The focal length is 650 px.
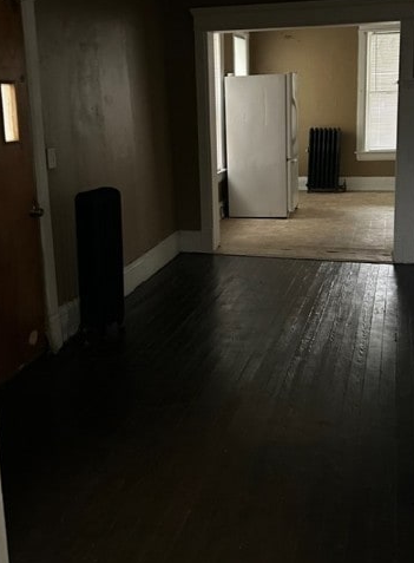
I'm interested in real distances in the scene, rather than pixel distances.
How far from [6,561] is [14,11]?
9.81 feet

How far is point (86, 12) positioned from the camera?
14.0ft

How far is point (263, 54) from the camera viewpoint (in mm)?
9471

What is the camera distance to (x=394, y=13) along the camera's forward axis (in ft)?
17.4

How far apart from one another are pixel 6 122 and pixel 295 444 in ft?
7.25

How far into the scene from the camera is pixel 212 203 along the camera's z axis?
245 inches

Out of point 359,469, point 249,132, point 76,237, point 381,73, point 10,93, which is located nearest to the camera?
point 359,469

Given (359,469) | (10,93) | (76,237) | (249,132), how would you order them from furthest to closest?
(249,132) → (76,237) → (10,93) → (359,469)

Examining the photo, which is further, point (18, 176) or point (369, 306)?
point (369, 306)

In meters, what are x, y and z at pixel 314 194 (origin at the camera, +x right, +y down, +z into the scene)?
(1.59, -1.30, 9.62)

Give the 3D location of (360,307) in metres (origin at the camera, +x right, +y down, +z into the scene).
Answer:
(1.09, 0.18, 4.70)

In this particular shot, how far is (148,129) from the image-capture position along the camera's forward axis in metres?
5.49

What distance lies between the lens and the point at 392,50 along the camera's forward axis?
29.7 feet

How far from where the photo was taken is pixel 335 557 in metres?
2.23

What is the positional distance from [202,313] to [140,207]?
1237mm

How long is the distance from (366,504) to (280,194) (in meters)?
5.68

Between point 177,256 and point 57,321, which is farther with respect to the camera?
point 177,256

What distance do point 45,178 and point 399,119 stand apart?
10.2 ft

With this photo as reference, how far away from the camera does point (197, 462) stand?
2.80 m

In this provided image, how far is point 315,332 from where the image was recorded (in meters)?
4.26

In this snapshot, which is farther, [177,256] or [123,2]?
[177,256]

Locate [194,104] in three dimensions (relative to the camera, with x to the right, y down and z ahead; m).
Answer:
(-0.12, -1.64, 5.93)

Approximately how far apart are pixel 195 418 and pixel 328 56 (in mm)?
7485
